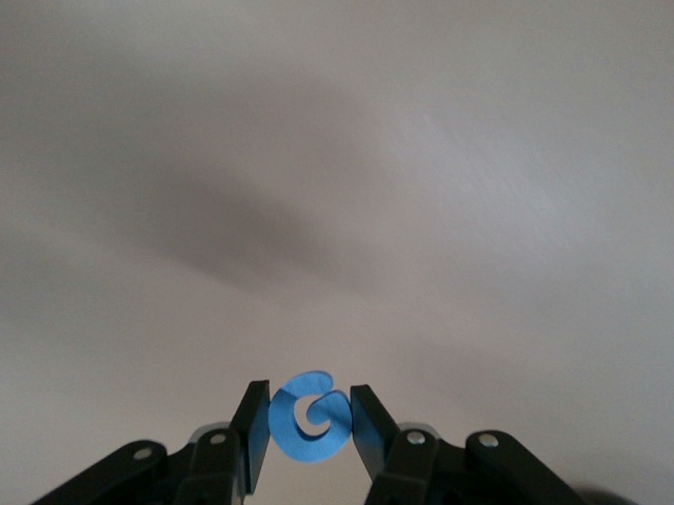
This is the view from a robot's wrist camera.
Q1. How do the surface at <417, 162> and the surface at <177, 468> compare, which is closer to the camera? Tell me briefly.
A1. Looks like the surface at <177, 468>.

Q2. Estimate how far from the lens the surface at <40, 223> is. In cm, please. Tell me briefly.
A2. The surface at <40, 223> sits about 26.9 cm away.

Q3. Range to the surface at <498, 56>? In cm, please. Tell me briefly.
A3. Roughly 23.3 cm.

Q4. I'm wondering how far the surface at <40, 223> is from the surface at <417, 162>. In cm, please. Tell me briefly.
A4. Looks like 25.1 cm.

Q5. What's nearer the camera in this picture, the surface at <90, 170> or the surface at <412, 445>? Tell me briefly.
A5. That's the surface at <412, 445>.

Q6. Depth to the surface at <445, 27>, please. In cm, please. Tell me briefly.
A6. Looks like 23.0 cm.

